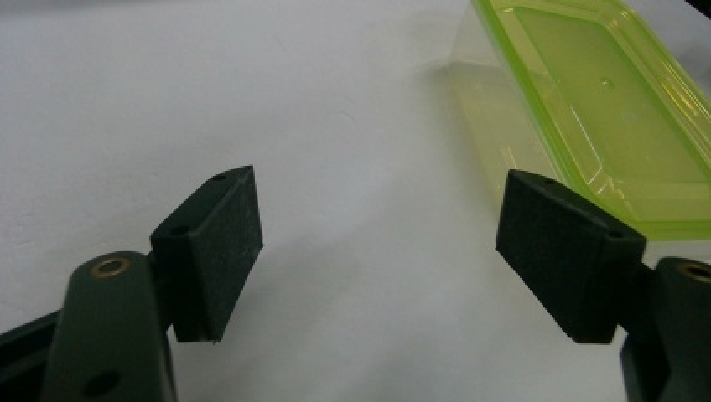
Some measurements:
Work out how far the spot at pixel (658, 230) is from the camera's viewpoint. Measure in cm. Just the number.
13.5
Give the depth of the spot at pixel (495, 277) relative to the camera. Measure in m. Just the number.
0.153
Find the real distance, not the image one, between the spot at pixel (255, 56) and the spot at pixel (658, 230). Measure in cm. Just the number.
18.6
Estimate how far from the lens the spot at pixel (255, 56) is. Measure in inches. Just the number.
6.9
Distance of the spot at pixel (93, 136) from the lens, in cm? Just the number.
13.2
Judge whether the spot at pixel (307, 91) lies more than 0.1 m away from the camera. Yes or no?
Yes.
